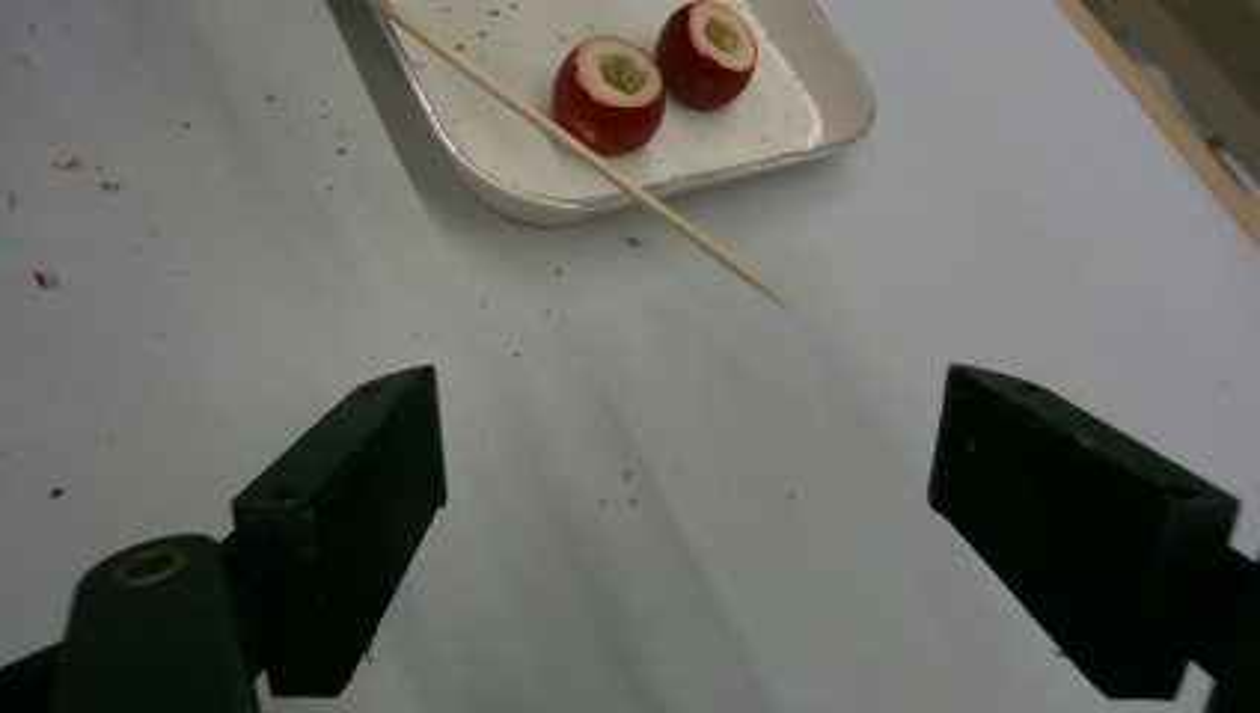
(1) need width of the cored red fruit @ 610,87
Give it in centimeters. No need to be exact. Don't use digits.
Solution: three centimetres
(2) Which sits further from the lens, the tray or the cored red fruit @ 610,87?
Solution: the tray
(3) Calculate the distance from the tray @ 803,111 to the thin wooden skewer @ 423,31. Give it in centimeters. No need to be exact. Don't use digits.
Solution: thirteen centimetres
